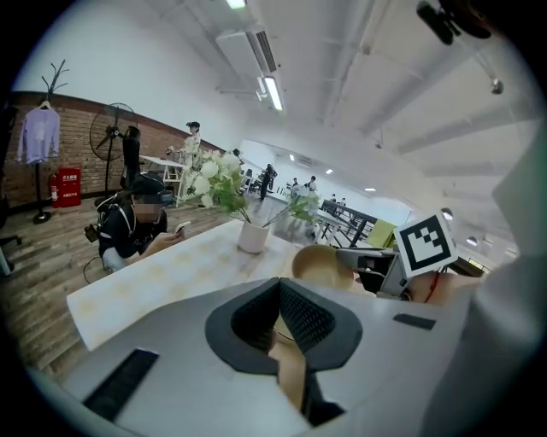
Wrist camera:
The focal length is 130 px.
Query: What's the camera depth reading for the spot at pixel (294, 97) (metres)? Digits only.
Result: 2.72
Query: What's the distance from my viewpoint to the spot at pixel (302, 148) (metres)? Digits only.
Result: 3.76
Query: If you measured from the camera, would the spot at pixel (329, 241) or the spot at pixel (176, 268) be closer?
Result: spot at pixel (176, 268)
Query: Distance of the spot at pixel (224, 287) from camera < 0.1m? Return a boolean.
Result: false
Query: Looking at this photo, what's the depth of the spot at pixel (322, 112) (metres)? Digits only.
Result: 2.95
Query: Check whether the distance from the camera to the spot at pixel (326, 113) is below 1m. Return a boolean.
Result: false
